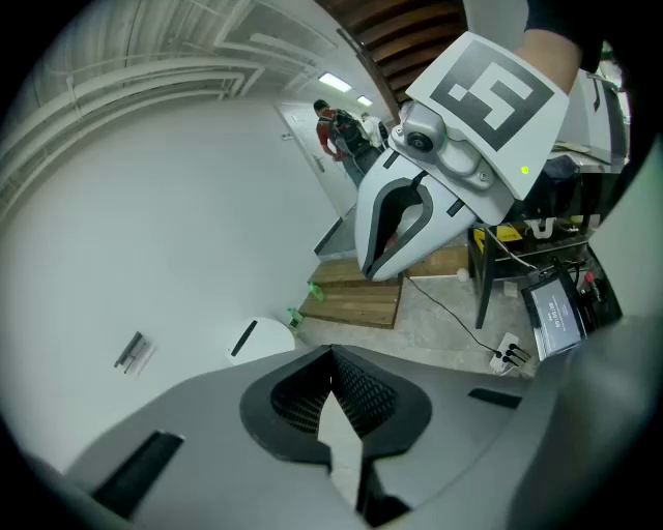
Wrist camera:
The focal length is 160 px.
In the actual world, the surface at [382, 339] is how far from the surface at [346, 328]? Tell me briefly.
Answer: Approximately 344 mm.
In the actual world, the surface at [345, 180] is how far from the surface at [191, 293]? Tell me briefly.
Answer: Approximately 2914 mm.
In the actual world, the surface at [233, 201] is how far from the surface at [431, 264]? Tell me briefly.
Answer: Approximately 1831 mm.
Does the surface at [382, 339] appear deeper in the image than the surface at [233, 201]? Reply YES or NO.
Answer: NO
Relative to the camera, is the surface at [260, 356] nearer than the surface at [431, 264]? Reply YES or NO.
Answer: YES
